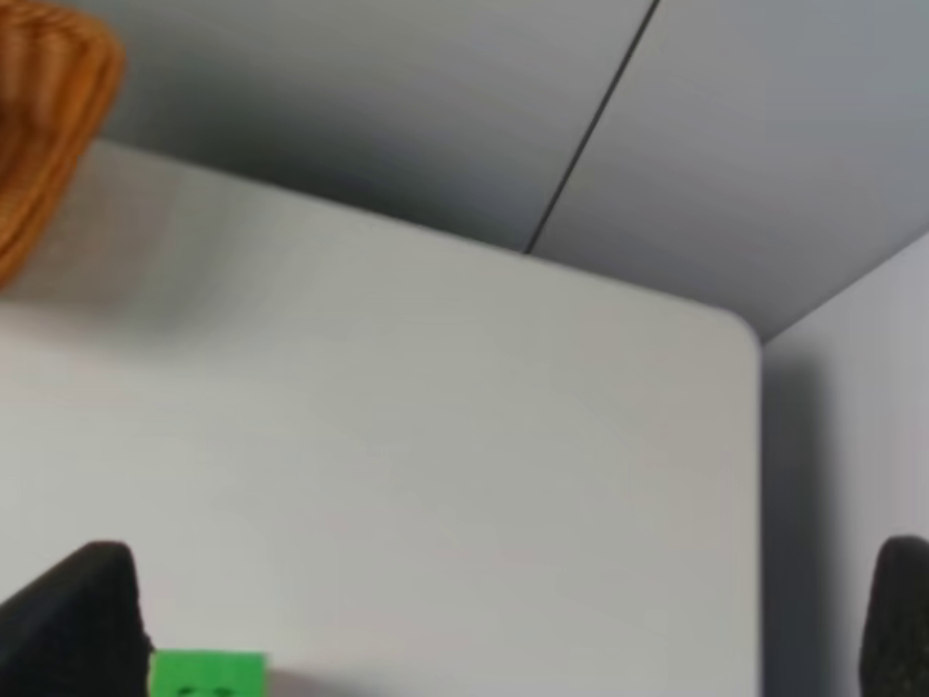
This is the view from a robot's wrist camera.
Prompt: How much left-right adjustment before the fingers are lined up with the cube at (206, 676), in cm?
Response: left: 12.2 cm

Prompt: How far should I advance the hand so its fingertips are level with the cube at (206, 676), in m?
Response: ~0.256 m

